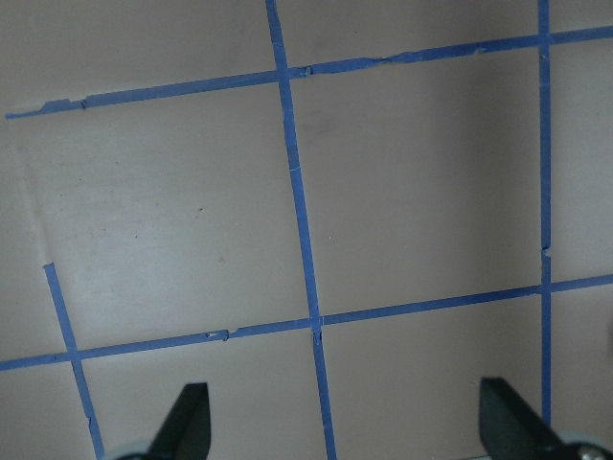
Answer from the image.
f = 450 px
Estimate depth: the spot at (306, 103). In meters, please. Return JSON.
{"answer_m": 0.406}
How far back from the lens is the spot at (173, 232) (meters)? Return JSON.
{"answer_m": 0.428}
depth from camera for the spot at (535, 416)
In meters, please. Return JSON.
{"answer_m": 0.119}
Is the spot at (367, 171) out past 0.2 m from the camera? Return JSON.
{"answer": true}
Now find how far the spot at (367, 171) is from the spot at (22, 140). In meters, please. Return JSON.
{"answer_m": 0.316}
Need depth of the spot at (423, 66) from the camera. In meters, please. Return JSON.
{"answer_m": 0.403}
